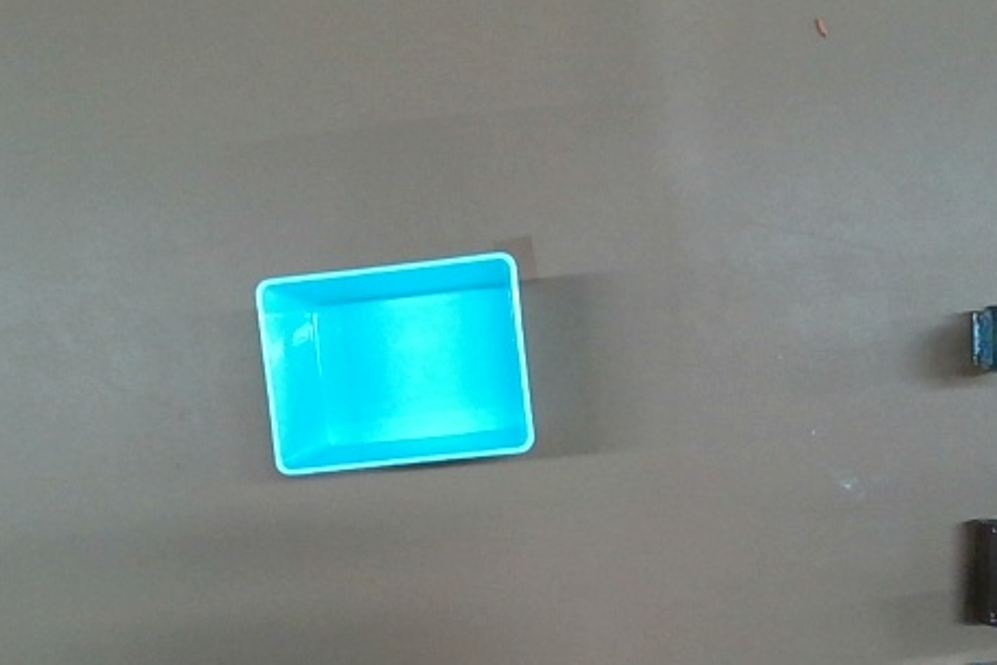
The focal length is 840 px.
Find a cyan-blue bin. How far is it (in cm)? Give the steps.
Location: (394, 361)
Edge pixels: (267, 379), (524, 350)
Apparent span = √((524 − 267)² + (379 − 350)²) = 259 px
True span ≈ 15.5 cm
Depth = focal length × true span / apparent span = 840 × 15.5 / 259 = 50.3 cm
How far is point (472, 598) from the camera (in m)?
0.534
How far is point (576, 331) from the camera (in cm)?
52.1
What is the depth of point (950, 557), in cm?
51.6
